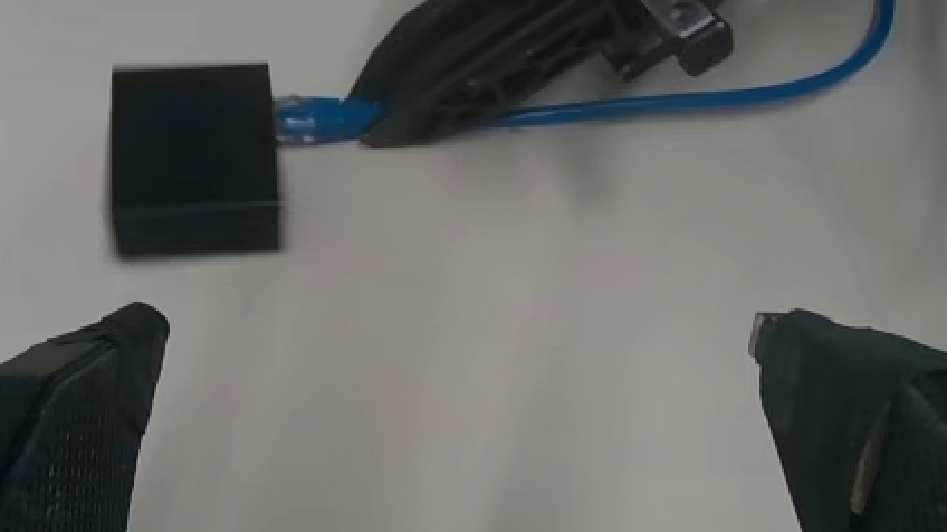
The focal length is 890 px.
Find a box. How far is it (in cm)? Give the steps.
Pixel: (190, 155)
Edges: (110, 164), (278, 157)
Size in pixels = sqrt((278 - 110)^2 + (164 - 157)^2) = 168 px
True size: about 4.4 cm
Depth = focal length * true size / size in pixels = 890 * 4.4 / 168 = 23.3 cm
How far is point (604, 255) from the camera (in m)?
0.238
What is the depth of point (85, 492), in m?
0.079
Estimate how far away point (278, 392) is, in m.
0.206
